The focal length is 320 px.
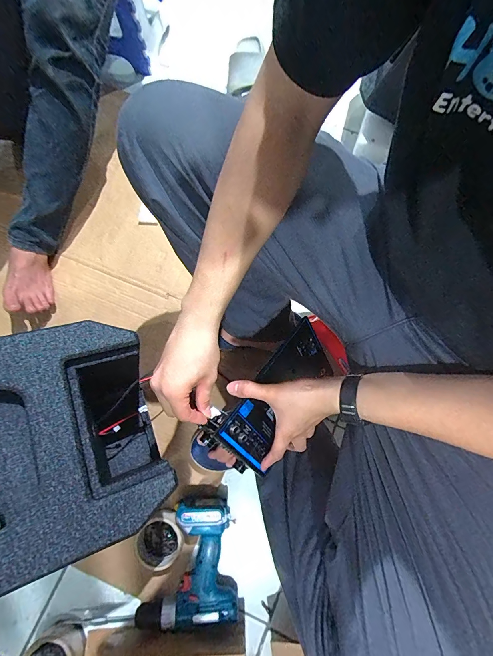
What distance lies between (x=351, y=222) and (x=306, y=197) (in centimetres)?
6.6

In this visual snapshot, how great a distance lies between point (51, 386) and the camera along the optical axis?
1.170ft

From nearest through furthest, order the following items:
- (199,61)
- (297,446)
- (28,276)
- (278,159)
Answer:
(278,159) < (297,446) < (28,276) < (199,61)

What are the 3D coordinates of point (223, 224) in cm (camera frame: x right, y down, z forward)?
(-2.4, -10.9, 33.9)

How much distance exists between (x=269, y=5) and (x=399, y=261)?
233.9 centimetres

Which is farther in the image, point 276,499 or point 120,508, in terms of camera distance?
point 276,499

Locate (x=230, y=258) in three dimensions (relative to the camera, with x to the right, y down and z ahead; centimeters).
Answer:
(-1.8, -7.5, 34.8)

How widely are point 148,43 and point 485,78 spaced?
108.5 cm

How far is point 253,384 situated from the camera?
1.334 ft

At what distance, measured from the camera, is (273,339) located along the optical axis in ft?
2.186

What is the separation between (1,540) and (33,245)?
0.608 m

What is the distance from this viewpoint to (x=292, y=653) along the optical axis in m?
0.526

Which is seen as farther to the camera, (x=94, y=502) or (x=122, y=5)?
(x=122, y=5)

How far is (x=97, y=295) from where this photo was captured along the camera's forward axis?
0.771 metres

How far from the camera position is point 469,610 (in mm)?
282

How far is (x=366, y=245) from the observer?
0.403 metres

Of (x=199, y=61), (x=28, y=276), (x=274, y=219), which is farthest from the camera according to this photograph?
(x=199, y=61)

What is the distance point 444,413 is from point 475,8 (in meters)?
0.296

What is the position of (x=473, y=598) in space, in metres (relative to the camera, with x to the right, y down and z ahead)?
(0.205, 0.244, 0.289)

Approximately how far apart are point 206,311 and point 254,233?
9.9 centimetres

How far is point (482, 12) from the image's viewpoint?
0.188m

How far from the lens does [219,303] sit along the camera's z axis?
14.23 inches
